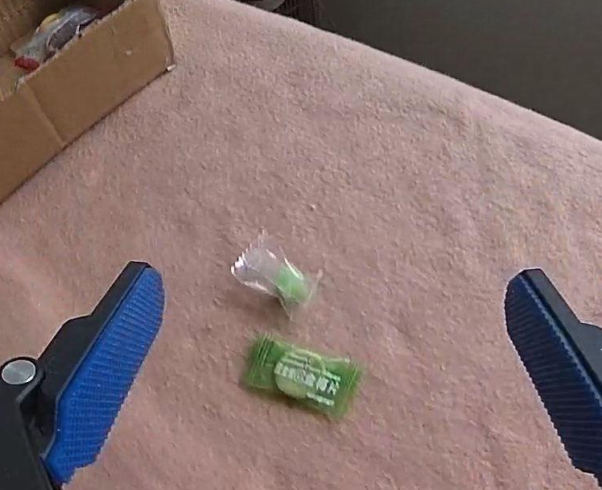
What's the z-distance of the green candy wrapper near 302,376 from the camera in cm? Answer in JSON.
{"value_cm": 20.1}
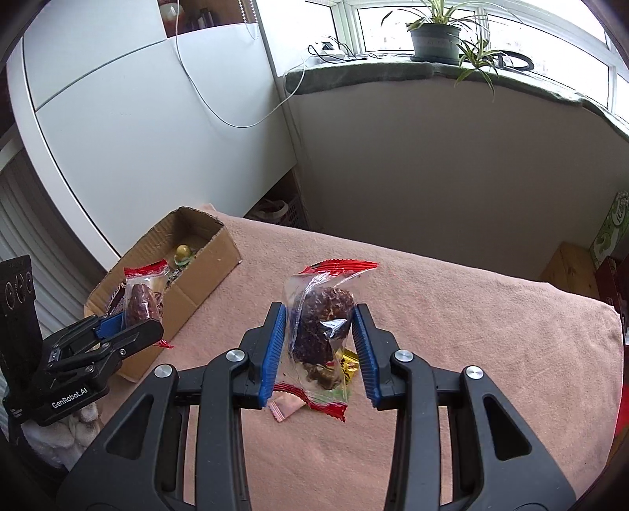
What's the z-distance of the spot at 484,147 from the camera in cm? Answer in JSON.
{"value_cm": 46.3}
